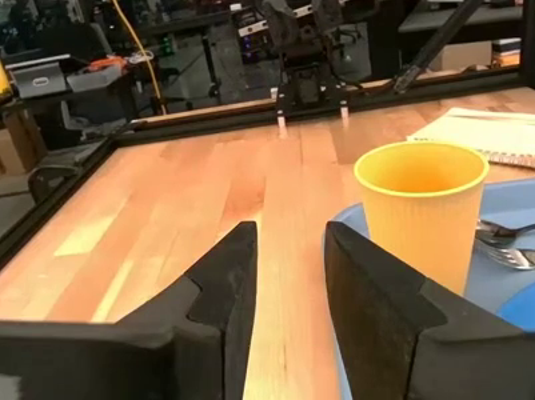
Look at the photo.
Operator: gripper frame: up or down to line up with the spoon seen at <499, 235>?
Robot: down
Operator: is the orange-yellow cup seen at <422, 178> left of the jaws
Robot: Nope
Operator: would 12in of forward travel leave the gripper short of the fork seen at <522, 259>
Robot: Nope
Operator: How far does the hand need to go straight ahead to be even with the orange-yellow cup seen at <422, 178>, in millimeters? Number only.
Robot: 205
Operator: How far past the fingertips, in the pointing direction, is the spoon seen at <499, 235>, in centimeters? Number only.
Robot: 24.2
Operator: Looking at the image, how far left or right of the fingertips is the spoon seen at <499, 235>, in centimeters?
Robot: right: 21.2
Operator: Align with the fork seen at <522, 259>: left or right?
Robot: right
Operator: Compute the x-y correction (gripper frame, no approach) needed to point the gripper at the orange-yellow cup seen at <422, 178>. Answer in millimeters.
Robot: right: 119; down: 65
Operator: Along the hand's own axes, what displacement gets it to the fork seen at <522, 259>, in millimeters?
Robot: right: 215; down: 139; forward: 210
